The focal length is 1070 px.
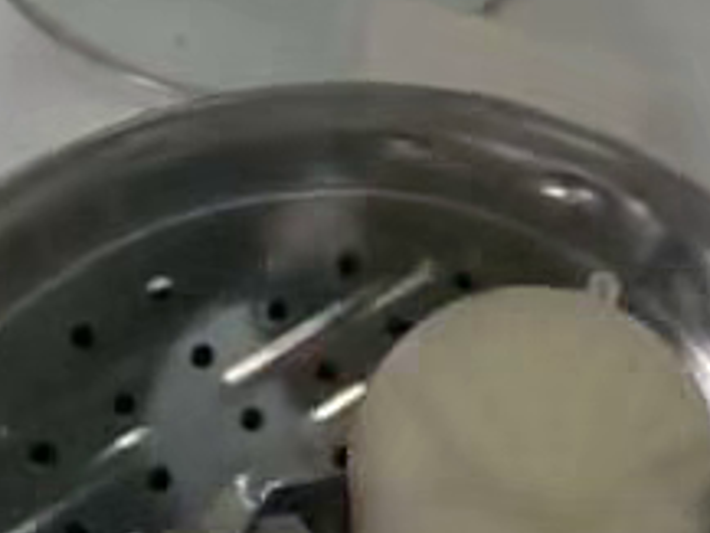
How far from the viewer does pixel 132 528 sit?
304mm

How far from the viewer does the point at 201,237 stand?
0.319 m

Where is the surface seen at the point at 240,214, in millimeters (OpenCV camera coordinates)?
(-33, -15, 321)

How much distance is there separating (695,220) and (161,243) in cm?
15.2

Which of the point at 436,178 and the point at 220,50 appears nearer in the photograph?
the point at 436,178

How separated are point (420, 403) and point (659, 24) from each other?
34.2 cm

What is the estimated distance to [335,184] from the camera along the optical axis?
0.311 metres

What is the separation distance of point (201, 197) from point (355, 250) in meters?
0.050

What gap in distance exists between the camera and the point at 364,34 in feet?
0.948

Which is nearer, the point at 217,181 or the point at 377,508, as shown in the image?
the point at 377,508

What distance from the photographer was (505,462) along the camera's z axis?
219 mm

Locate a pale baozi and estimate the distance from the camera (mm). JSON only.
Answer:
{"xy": [521, 443], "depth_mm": 219}

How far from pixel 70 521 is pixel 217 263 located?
8.1cm

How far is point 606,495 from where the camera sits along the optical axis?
212 mm

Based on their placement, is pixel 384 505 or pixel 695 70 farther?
pixel 695 70

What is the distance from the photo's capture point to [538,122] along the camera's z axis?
10.18 inches

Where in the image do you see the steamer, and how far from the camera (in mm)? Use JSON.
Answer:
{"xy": [17, 459], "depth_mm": 306}

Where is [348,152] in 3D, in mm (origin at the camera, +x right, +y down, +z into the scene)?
(-1, -30, 281)

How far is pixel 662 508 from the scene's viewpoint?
0.211 meters
